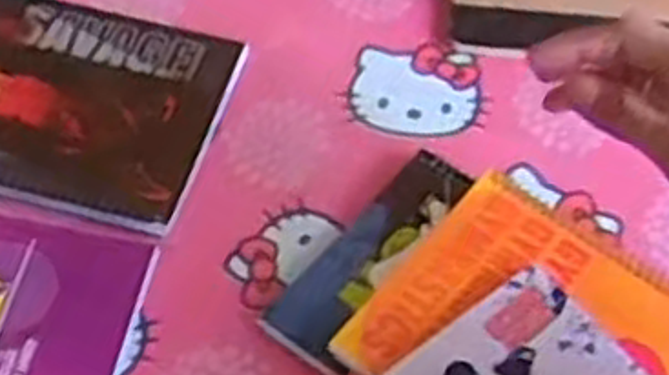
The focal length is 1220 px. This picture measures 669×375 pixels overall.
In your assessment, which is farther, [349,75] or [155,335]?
[349,75]

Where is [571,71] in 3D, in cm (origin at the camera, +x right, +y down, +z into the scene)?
(10.9, -5.3, 55.6)

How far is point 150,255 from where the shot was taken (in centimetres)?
67.6

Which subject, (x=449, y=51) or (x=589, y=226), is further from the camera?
(x=449, y=51)

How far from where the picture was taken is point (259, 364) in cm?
64.1

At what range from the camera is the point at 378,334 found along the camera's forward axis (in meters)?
0.64

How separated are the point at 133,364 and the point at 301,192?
0.14 meters

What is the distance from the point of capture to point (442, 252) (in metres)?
0.67

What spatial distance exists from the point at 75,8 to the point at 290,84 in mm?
147

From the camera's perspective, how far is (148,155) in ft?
2.32

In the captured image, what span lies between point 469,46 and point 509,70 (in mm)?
31

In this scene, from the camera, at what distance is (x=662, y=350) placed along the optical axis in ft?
2.17

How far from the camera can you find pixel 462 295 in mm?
658

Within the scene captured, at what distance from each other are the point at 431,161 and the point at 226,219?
0.12m

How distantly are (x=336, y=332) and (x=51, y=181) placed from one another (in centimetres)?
18.9

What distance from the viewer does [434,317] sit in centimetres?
64.7

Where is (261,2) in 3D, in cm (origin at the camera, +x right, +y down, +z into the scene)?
(-4.7, -12.0, 79.5)

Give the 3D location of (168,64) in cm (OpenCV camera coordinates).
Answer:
(-10.2, -7.6, 75.0)

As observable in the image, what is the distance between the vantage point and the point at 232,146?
2.386 ft

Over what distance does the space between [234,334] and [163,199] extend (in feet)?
0.31
